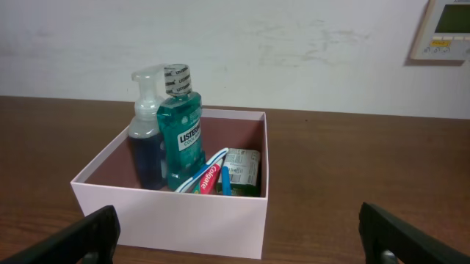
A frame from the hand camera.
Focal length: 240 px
How much do the fingers need to go left or right to get in line with the toothpaste tube seen at <204, 187>? Measure in centimeters. A rough figure will do. left by 4
At what distance from the camera does the toothpaste tube seen at <204, 187> appear? Measure in centimeters. A rough figure will do. Just the number. 33
